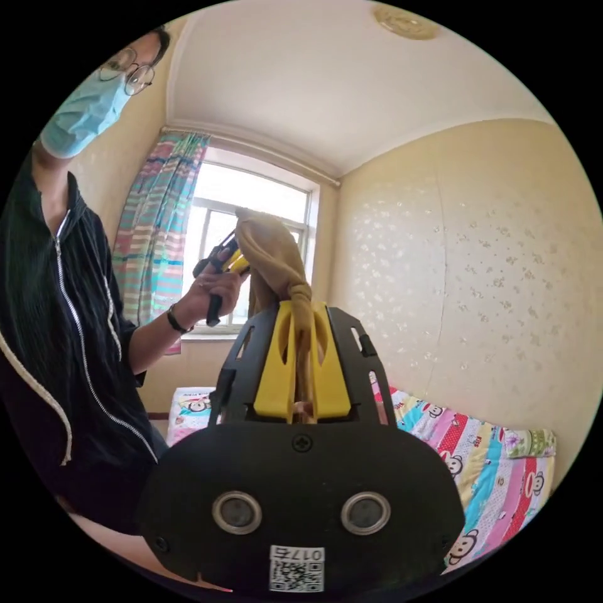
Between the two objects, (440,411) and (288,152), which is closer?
(440,411)

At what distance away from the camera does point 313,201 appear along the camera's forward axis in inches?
90.78

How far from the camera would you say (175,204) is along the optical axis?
4.071 ft

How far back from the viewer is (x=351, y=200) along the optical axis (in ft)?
6.779

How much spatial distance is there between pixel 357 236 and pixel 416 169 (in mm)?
1064

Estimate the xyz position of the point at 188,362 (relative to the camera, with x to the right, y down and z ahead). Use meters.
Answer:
(-1.211, 0.612, 1.610)

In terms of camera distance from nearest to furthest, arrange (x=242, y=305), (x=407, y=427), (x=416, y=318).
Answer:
(x=407, y=427) → (x=416, y=318) → (x=242, y=305)

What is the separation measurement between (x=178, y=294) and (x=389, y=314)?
2.086 meters

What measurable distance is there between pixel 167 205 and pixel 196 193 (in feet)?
1.770

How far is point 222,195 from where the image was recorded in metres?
1.737

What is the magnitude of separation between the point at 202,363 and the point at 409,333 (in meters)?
2.153

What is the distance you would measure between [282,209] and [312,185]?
59.5cm

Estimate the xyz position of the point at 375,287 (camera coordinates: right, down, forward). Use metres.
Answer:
(0.823, -0.206, 1.769)

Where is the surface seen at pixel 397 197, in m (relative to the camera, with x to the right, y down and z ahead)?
(1.042, -1.155, 1.461)

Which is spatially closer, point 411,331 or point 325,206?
point 411,331

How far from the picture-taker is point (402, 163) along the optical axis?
1336 millimetres

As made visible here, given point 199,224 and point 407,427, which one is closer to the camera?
point 407,427

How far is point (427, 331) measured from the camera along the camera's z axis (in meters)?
1.253

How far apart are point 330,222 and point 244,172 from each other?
138.9 centimetres

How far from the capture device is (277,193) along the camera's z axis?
2129mm

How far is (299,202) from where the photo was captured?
234.1cm

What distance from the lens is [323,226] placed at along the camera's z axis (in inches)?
89.71

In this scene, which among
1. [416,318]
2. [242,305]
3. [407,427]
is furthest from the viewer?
[242,305]
